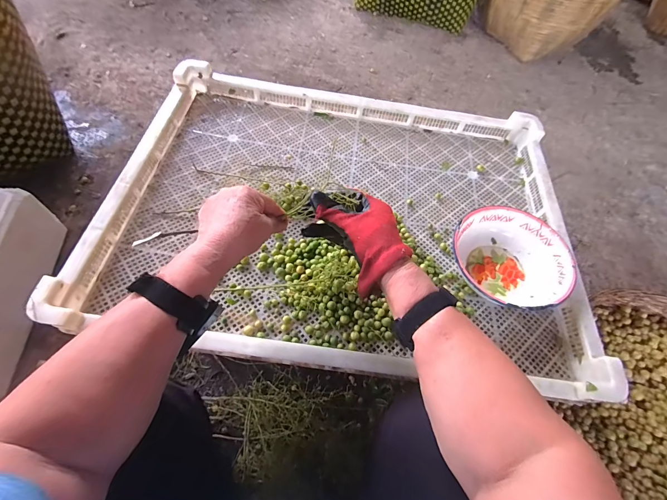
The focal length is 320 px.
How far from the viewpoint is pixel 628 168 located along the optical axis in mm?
1192

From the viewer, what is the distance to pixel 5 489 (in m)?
0.192

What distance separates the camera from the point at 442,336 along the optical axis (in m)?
0.302

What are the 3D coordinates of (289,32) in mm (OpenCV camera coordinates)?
(-215, -1057, 1538)

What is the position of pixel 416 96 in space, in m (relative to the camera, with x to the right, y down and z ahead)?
(0.347, -0.641, 1.323)

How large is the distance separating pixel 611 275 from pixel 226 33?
1811 millimetres

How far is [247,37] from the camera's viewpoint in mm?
1474

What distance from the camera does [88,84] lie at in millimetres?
1225

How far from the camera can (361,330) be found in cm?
48.5

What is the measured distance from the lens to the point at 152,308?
0.282 metres

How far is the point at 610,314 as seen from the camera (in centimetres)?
70.7

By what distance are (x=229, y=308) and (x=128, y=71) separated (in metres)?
1.330

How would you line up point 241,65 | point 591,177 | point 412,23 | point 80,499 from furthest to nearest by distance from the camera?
point 412,23
point 241,65
point 591,177
point 80,499

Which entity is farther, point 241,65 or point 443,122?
point 241,65

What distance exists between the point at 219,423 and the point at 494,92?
1573 millimetres

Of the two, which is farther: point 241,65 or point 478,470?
point 241,65

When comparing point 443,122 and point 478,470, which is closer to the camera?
point 478,470

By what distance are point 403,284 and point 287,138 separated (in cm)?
48.4

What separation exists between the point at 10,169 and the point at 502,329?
133.0 cm

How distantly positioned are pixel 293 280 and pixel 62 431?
12.93 inches

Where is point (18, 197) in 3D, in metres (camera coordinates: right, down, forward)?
(-0.748, -0.123, 0.751)

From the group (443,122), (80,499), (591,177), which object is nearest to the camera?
(80,499)

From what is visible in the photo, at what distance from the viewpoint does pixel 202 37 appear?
140.8 cm
